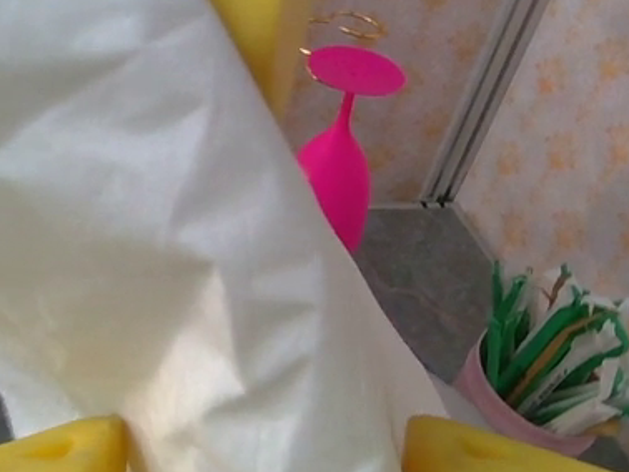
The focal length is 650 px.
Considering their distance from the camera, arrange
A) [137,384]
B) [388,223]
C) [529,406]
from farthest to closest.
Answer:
[388,223] → [529,406] → [137,384]

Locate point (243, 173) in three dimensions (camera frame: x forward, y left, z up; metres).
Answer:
(0.062, 0.007, 0.006)

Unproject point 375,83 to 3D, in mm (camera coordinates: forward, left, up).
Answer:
(476, -44, 112)

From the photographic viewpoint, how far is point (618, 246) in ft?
2.339

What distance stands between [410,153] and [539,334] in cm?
49.2

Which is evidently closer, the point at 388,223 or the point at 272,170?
the point at 272,170

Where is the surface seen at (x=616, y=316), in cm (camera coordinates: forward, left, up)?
(50.7, -22.5, -6.0)

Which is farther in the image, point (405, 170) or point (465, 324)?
point (405, 170)

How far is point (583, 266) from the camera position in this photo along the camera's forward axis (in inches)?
29.92

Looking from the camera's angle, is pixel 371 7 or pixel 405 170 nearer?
pixel 371 7

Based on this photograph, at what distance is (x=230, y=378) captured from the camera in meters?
0.071

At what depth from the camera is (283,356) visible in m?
0.069

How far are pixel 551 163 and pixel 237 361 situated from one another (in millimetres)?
794

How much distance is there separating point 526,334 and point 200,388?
18.71 inches

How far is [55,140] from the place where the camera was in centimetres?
6.2

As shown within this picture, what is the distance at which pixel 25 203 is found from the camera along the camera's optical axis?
0.066 metres

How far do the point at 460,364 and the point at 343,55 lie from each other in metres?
0.374

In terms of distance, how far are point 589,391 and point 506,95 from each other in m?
0.505

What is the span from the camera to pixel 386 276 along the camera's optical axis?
792mm

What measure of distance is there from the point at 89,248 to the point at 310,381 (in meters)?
0.028

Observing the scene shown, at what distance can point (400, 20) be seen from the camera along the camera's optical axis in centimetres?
78.9

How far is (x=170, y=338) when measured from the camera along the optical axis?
0.249ft

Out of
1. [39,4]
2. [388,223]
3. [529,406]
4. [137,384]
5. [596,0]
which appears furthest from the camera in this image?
[388,223]
